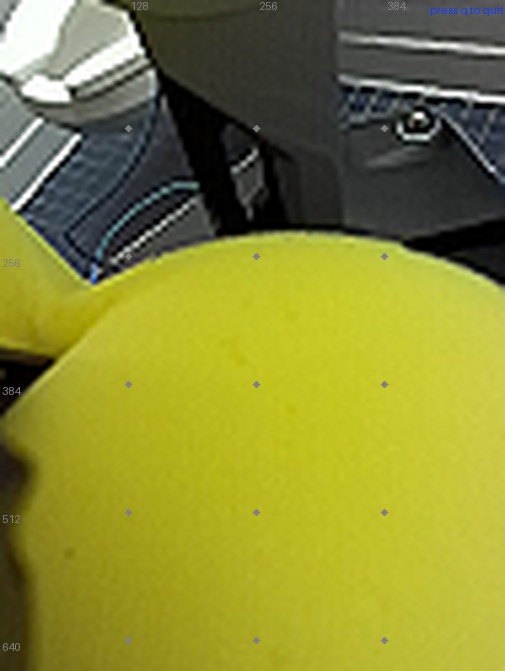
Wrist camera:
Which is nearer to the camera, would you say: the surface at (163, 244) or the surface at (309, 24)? It looks like the surface at (309, 24) is nearer.
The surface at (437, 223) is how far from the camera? It's 21.8 in away.
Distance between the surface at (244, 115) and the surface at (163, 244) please About 15.8 in, straight-line.
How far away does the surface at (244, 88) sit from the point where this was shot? Looks like 7.7 in.
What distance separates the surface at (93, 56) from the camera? The surface at (93, 56) sits about 27.6 in away.
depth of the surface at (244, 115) That's 8.0 in.
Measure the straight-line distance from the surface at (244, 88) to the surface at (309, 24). Just about 1.4 in.
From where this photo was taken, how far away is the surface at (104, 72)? About 24.8 in from the camera.
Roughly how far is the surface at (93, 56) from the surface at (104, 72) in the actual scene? The distance is about 4.1 in.
